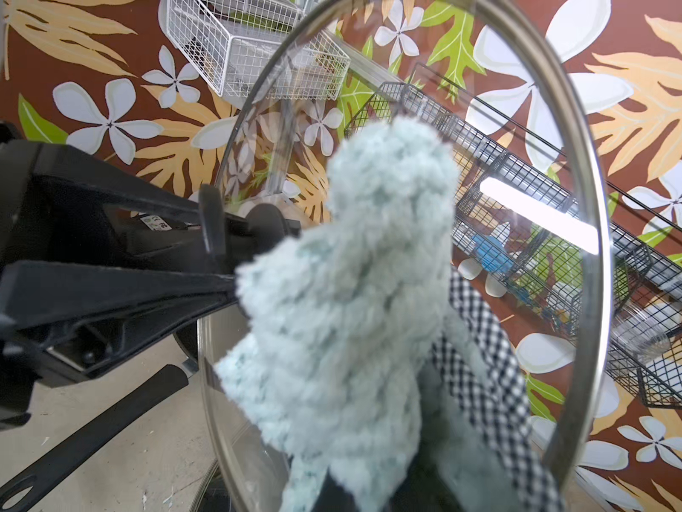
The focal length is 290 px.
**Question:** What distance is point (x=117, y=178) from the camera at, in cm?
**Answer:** 13.2

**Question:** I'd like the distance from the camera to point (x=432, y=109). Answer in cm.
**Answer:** 50.2

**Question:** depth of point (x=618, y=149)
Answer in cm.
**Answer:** 37.5

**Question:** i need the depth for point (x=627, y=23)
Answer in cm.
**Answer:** 33.4

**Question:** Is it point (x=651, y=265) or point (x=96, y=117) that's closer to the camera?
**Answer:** point (x=651, y=265)

